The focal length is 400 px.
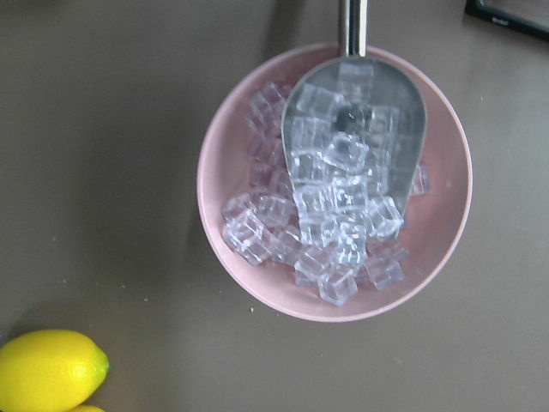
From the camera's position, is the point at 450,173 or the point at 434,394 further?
the point at 434,394

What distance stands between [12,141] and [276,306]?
271 millimetres

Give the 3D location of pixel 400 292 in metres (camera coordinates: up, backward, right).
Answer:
(-0.067, -0.303, 0.095)

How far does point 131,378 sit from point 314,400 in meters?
0.179

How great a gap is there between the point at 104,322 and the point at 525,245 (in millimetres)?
427

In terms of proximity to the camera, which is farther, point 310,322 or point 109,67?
point 310,322

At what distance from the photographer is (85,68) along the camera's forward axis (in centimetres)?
34.9

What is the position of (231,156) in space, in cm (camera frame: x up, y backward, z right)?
(4.0, -32.7, -3.7)

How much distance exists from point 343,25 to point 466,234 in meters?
0.256

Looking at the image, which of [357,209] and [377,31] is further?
[377,31]

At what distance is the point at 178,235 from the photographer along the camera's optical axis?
0.369 m

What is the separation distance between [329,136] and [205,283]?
184 mm

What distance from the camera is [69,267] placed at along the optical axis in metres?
0.359

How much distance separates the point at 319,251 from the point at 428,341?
19.3cm

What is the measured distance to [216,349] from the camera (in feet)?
1.249

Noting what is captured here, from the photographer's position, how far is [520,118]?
403mm

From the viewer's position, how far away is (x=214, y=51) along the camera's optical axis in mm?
361

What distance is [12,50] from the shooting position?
0.340 m

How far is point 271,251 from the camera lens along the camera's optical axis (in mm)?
322

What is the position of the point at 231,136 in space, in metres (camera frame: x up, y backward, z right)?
(0.054, -0.311, -0.035)

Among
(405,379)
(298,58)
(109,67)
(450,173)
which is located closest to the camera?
(298,58)

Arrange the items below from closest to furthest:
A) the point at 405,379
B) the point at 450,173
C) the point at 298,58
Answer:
the point at 298,58 < the point at 450,173 < the point at 405,379

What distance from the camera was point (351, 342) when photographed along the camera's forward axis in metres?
0.397
